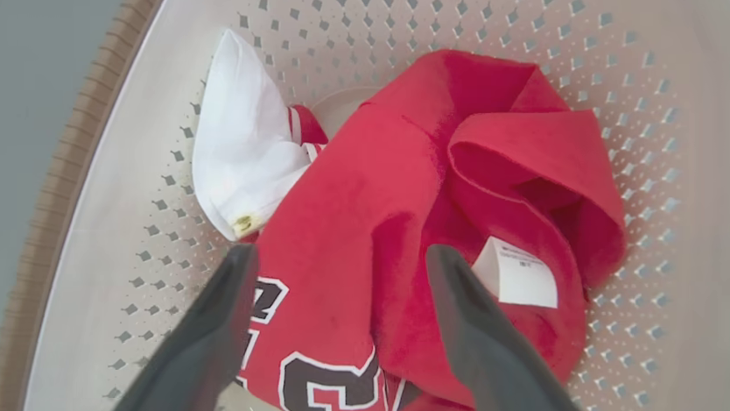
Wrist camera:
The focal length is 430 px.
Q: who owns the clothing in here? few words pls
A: Can't tell from the photo.
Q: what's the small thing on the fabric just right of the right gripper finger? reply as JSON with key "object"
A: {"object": "white tag"}
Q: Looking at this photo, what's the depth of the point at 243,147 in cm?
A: 21.0 cm
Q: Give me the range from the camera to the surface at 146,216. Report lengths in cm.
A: 19.6 cm
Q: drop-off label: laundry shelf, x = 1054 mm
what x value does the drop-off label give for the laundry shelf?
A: The label gives x = 1054 mm.
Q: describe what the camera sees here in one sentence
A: A two-fingered gripper is over a light-coloured perforated basket holding a crumpled red garment with black and white lettering and some white cloth.
